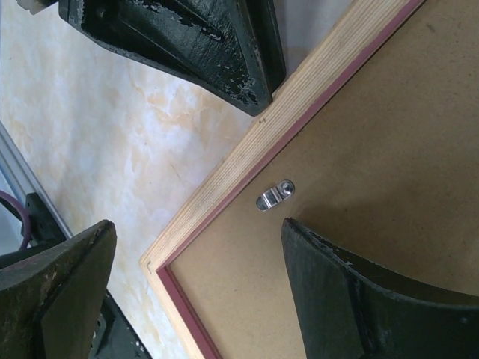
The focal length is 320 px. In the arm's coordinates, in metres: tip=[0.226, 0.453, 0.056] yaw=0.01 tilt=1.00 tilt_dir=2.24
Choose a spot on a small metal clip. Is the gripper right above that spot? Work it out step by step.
Small metal clip: pixel (278, 192)
Spot straight below the gripper: (239, 214)
Error right in the image ≈ 0.024 m
Error up in the image ≈ 0.015 m
Image right, in the arm's axes = (cos(yaw), sin(yaw)) = (cos(0.01), sin(0.01)) = (1.000, 0.010)
Image up, in the arm's axes = (-sin(yaw), cos(yaw)) = (-0.010, 1.000)
Move = error right × image right + error up × image up = 0.024 × (1.000, 0.010) + 0.015 × (-0.010, 1.000) = (0.024, 0.015) m
Goal = tip + move = (0.226, 0.453) + (0.024, 0.015) = (0.250, 0.468) m
Length of the move = √(0.024² + 0.015²) = 0.028 m
Lined up (within 0.02 m)? 0.028 ≥ 0.02, so no
